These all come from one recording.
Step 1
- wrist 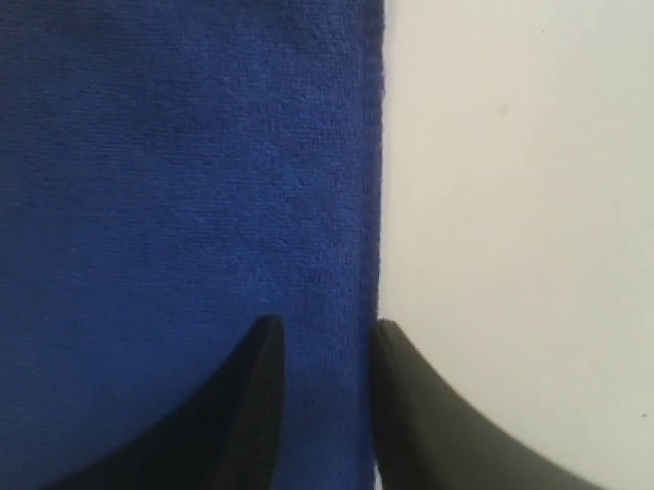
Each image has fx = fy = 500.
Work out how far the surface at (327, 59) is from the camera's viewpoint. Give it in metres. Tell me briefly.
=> 0.137 m or so.
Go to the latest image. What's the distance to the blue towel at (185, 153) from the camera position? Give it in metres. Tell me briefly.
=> Depth: 0.136 m.
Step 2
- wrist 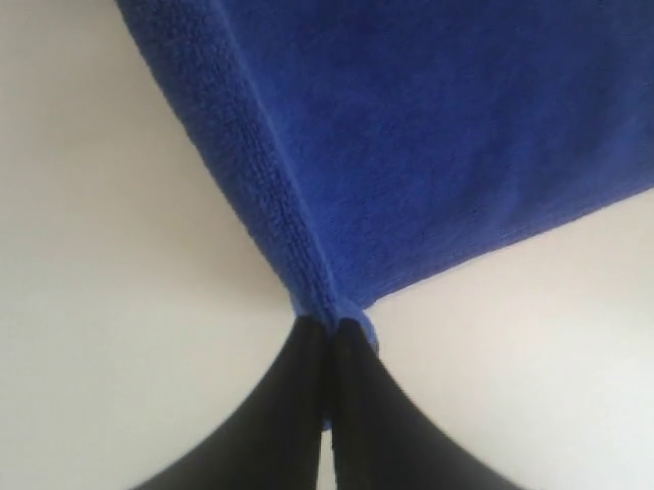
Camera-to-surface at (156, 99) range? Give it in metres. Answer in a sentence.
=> It's 0.204 m away.
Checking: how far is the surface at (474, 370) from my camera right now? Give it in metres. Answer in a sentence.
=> Its depth is about 0.232 m.
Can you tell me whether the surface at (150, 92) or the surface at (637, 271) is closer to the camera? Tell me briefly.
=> the surface at (150, 92)
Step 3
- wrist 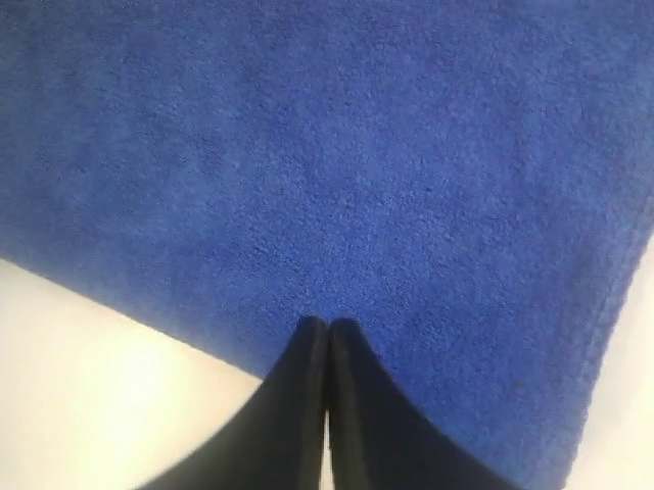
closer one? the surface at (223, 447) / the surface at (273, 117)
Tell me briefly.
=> The surface at (223, 447), I think.
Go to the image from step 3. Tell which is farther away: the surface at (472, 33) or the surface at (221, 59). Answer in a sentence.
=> The surface at (221, 59) is more distant.
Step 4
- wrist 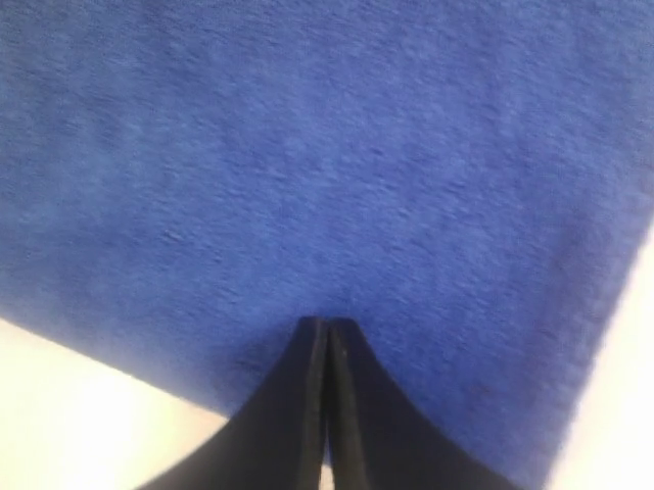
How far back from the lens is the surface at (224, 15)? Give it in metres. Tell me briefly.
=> Looks like 0.124 m.
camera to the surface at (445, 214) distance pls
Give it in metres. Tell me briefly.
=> About 0.118 m.
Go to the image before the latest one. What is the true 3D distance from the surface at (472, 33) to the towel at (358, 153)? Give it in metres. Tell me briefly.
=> Just about 0.050 m.
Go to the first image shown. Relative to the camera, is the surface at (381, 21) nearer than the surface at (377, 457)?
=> nope
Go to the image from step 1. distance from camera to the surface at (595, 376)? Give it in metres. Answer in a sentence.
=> I'd say 0.151 m.
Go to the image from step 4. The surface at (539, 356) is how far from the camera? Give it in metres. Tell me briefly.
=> Looks like 0.118 m.
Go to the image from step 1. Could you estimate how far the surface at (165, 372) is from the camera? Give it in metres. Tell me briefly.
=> 0.138 m, roughly.
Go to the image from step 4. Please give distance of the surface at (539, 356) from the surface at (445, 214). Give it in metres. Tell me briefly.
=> About 0.040 m apart.
